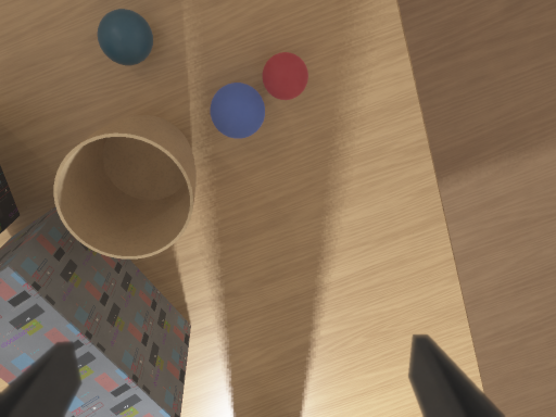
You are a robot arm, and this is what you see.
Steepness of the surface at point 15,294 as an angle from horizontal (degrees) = 0°
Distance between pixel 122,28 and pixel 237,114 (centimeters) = 10.7 centimeters
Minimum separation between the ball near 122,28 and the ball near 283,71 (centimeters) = 9.3 centimeters
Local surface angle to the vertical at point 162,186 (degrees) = 90°
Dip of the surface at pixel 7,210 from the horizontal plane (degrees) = 90°
